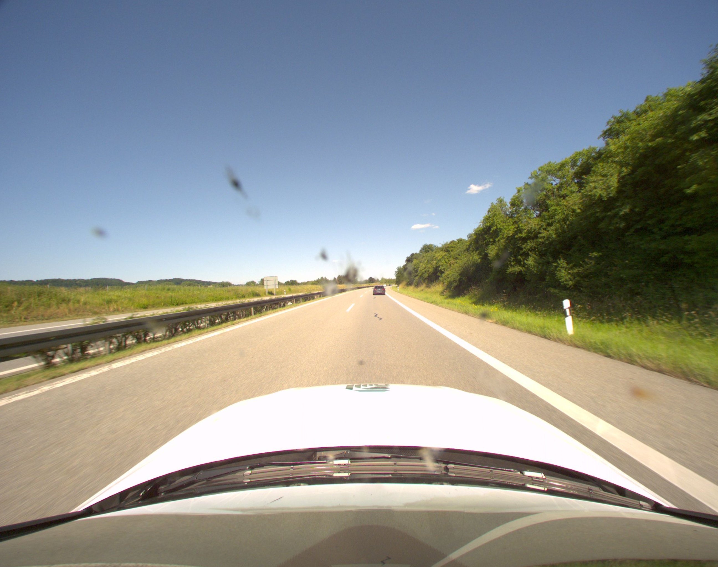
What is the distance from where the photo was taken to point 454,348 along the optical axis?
6277mm

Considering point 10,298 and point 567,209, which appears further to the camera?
point 10,298

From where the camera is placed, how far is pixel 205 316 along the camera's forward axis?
9.59 meters

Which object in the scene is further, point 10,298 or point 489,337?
point 10,298

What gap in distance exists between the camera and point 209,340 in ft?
24.7

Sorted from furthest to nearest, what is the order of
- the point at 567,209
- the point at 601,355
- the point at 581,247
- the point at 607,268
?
the point at 567,209, the point at 581,247, the point at 607,268, the point at 601,355

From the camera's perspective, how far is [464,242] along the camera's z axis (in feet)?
118

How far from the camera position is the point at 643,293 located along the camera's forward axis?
353 inches

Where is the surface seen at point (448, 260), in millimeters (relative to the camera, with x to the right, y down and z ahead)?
(12073, -3059, 38313)

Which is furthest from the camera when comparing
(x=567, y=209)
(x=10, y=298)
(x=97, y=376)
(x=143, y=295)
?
(x=143, y=295)

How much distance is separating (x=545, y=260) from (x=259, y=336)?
41.9 ft

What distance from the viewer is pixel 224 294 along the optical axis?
4265cm

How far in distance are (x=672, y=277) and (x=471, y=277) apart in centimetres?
1628

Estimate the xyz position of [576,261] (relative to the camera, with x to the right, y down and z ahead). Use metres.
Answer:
(9.35, -0.88, 11.82)

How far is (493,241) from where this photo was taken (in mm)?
19102

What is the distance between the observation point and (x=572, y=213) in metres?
12.6

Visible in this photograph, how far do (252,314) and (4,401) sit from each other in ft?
36.4

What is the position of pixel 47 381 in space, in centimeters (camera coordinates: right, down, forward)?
(-519, 161, 440)

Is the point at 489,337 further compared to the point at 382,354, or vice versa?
the point at 489,337

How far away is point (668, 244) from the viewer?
8268 mm

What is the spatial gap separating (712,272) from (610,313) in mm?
2781

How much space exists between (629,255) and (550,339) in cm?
557

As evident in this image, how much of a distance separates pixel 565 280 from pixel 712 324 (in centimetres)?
477
